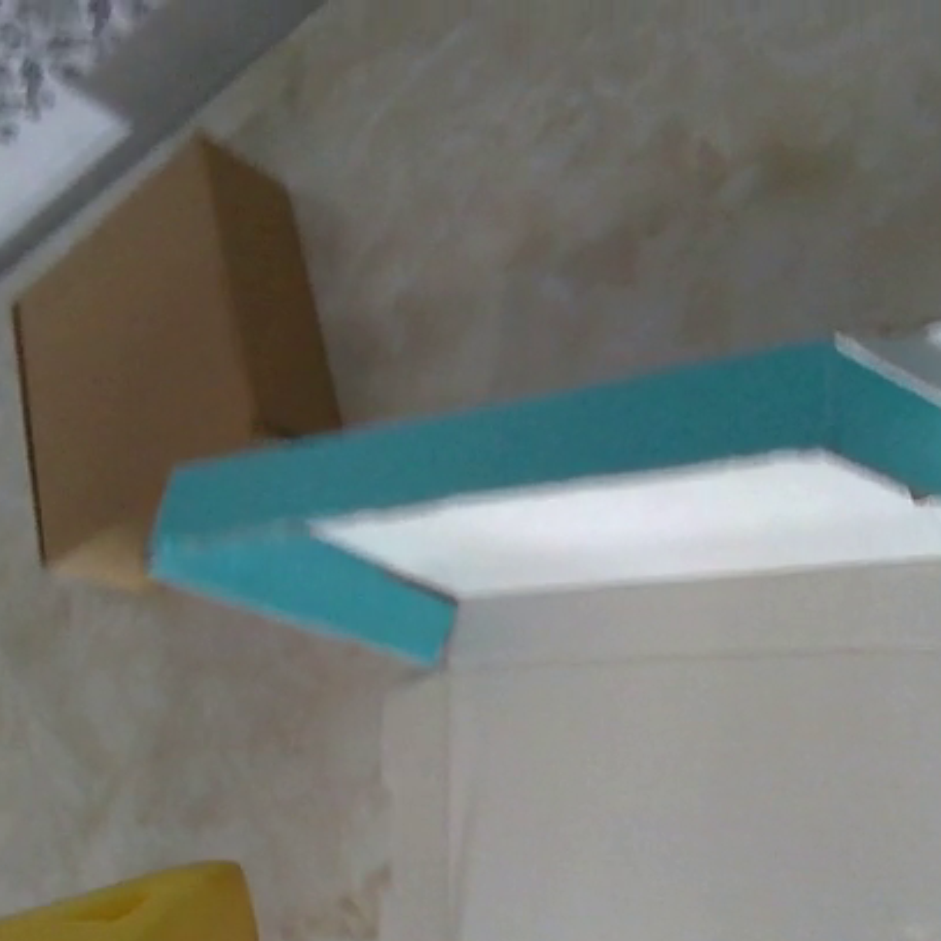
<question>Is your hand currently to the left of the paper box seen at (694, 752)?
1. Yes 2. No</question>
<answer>1</answer>
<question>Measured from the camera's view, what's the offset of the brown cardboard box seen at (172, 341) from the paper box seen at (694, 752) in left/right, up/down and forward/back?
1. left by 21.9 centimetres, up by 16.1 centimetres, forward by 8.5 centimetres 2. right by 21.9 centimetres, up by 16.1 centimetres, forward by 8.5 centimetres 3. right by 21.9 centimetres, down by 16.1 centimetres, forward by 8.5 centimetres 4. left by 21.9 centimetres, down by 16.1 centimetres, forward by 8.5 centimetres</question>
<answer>1</answer>
